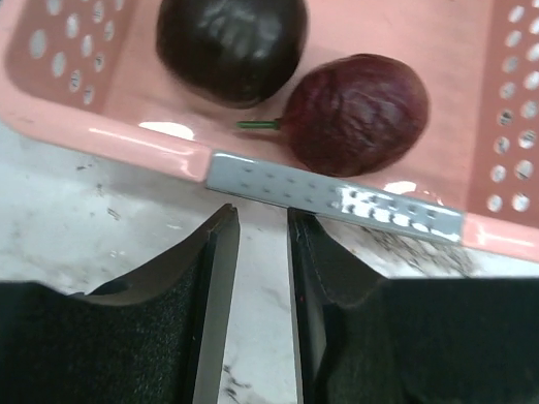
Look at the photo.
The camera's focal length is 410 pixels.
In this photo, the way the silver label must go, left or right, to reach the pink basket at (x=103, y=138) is left.
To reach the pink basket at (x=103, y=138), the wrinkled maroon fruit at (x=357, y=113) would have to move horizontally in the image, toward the left.
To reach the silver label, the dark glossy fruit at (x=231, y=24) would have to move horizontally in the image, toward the right.
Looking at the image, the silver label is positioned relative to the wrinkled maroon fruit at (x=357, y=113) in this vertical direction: down.
